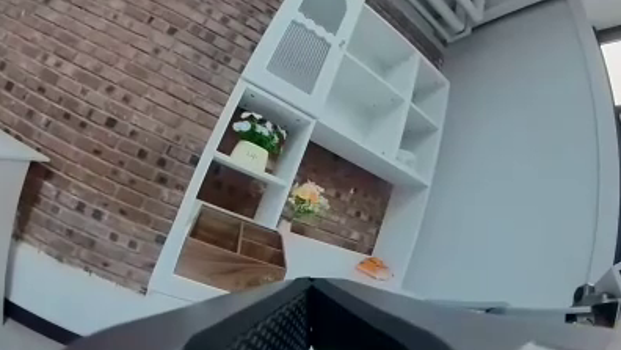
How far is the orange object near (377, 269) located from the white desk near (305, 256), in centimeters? ~35.9cm
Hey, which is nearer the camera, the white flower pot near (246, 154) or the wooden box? The wooden box
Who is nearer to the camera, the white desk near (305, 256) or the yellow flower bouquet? The yellow flower bouquet
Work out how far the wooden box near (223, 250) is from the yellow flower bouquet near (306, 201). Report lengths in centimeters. ~47.7cm
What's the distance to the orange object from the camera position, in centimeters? ~106.3cm
